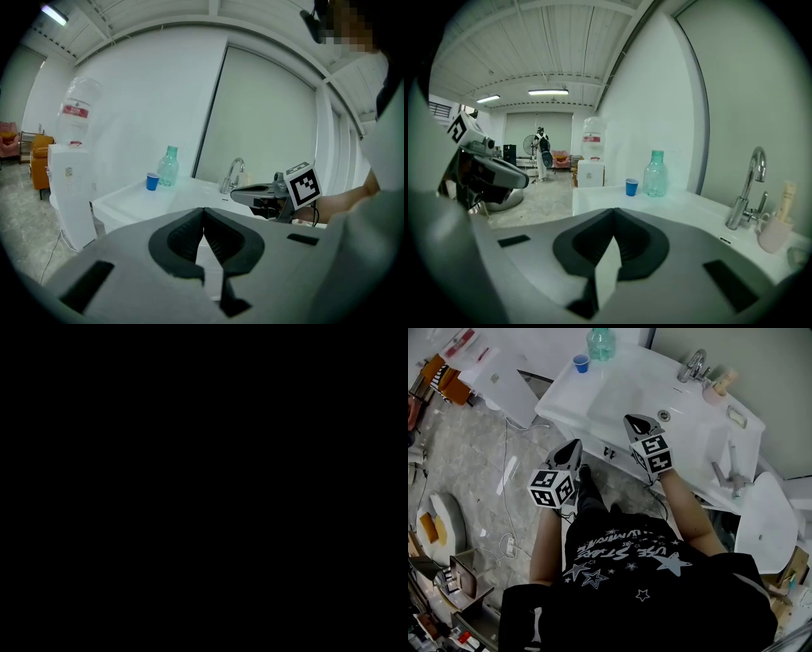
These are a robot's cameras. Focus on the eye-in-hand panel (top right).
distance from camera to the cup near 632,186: 0.46 meters
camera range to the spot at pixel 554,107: 3.47 meters
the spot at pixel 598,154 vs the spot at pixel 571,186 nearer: The spot at pixel 598,154
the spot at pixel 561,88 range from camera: 2.47 meters
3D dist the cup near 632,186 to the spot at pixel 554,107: 4.65 meters
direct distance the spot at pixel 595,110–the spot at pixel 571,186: 3.08 meters
